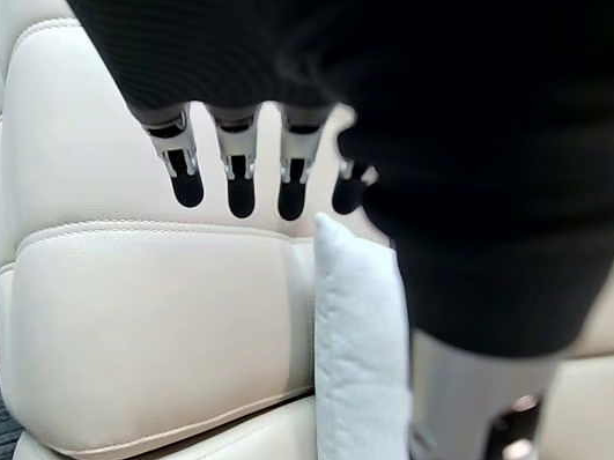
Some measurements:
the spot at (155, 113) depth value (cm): 9.9
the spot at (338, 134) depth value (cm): 6.7
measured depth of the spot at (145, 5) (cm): 6.4
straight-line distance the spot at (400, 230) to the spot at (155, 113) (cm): 7.4
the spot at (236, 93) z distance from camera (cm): 8.5
